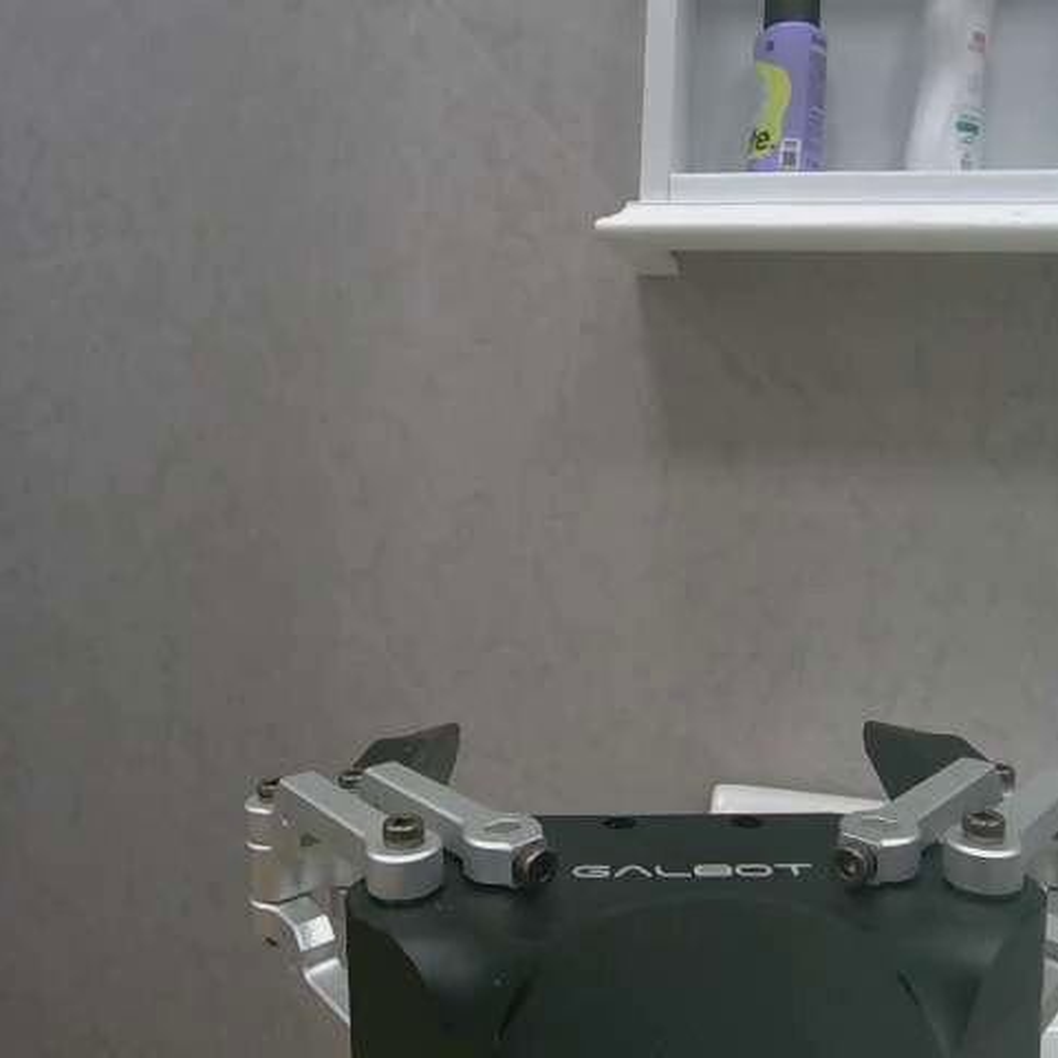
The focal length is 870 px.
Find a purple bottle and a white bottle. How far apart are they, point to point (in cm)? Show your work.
Purple bottle: at (783, 144), depth ~ 50.6 cm
White bottle: at (946, 137), depth ~ 50.4 cm
Offset in the image plane ~ 9.6 cm
Depth offset = 50.6 - 50.4 = 0.2 cm
Total distance = sqrt(offset in the image plane**2 + depth offset**2) = sqrt(9.6**2 + 0.2**2) = 9.6 cm
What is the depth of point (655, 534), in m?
0.622
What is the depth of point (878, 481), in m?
0.585
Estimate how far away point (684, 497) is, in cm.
61.4
